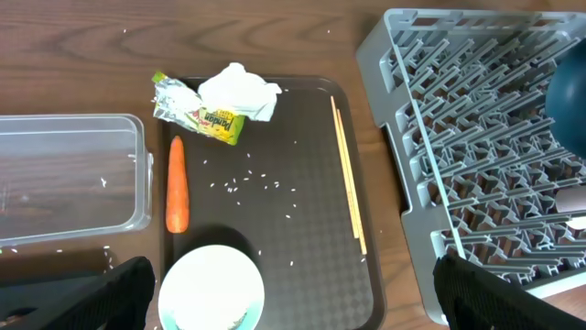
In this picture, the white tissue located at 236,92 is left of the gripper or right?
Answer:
left
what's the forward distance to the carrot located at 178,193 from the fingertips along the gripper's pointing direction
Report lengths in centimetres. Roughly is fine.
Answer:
26
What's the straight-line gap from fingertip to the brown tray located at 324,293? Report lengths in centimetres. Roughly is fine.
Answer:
36
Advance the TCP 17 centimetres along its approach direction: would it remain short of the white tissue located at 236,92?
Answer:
yep
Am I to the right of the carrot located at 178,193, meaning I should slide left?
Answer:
yep
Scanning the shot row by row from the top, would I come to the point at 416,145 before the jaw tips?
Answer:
yep
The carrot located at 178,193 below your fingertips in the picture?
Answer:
nope
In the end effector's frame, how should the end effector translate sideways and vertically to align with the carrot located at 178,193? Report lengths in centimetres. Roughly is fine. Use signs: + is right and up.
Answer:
(-15, -13)
